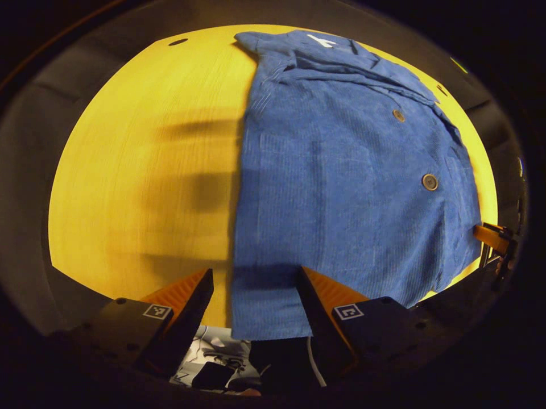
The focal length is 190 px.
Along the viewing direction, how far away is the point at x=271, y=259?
roughly 0.129 meters

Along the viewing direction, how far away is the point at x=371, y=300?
roughly 0.075 meters

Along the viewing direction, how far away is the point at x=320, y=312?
roughly 0.083 meters

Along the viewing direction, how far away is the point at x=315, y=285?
roughly 0.104 meters

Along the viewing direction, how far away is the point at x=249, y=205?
roughly 0.133 meters

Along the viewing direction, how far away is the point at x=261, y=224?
roughly 0.132 meters

